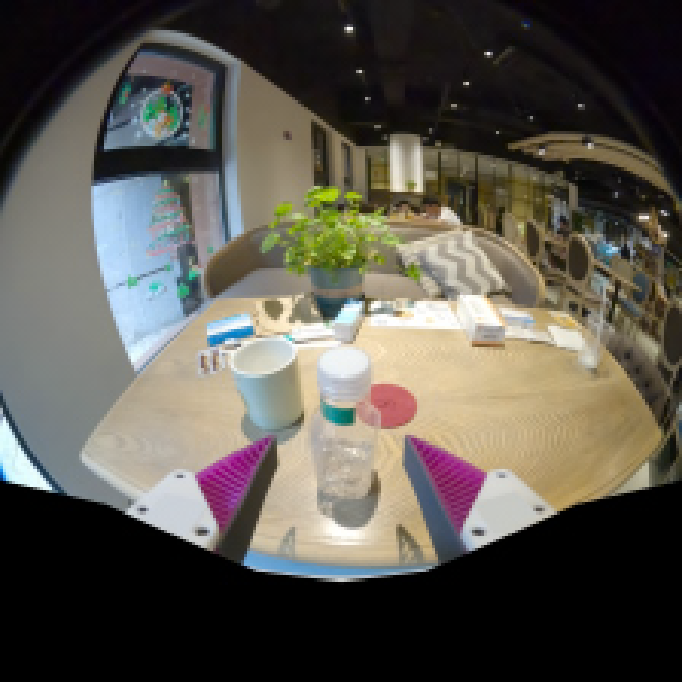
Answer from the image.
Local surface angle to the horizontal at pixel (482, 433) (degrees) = 0 degrees
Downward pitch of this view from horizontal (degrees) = 32 degrees
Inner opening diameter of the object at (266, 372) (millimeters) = 80 mm
